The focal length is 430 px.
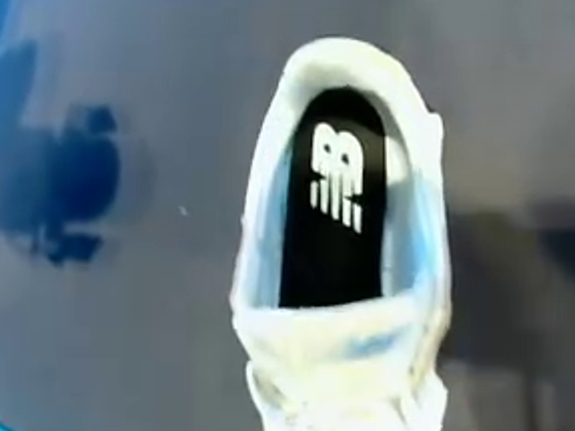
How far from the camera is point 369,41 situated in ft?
0.910

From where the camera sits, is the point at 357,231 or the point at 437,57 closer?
the point at 357,231

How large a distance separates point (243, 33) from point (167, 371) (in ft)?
0.852

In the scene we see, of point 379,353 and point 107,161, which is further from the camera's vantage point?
point 107,161

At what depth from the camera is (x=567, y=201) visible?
0.754 feet

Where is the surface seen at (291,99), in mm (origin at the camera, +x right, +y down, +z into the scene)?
(0, -52, 184)

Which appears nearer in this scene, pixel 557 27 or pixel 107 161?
pixel 557 27

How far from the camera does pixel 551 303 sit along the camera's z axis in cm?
22.7

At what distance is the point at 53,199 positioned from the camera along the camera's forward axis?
13.67 inches

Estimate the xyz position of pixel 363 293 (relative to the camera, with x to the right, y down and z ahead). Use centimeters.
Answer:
(4.2, 4.3, 22.9)

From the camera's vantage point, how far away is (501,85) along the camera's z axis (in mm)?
249

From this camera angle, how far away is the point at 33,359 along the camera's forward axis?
34.6 centimetres

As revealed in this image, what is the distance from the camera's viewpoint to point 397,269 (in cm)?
21.9

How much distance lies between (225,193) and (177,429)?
0.183 m

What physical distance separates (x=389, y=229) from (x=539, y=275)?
10.6 centimetres

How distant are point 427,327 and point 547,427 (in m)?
0.172

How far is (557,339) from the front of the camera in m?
0.223
